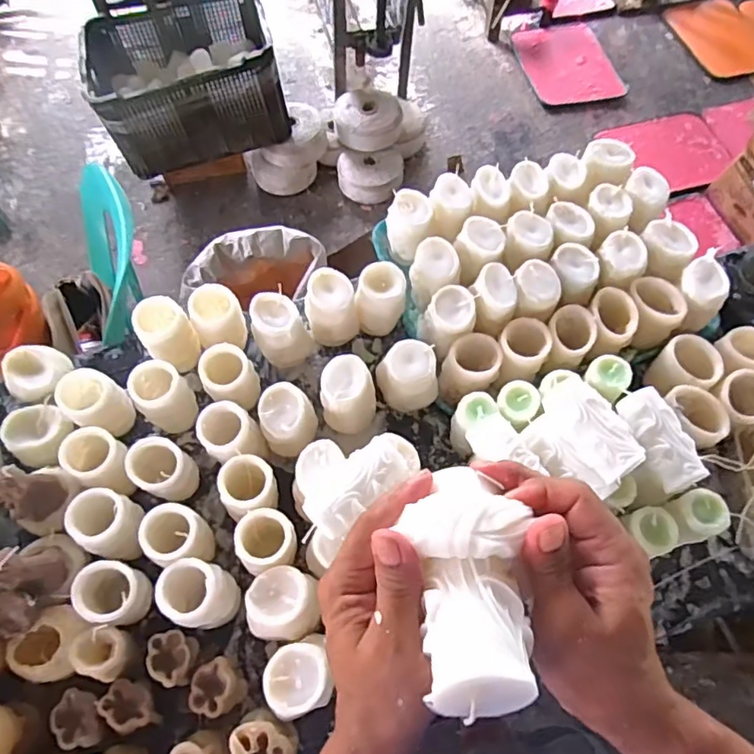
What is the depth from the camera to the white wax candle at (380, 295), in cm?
77.5
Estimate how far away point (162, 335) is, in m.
0.699
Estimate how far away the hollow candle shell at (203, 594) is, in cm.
60.5
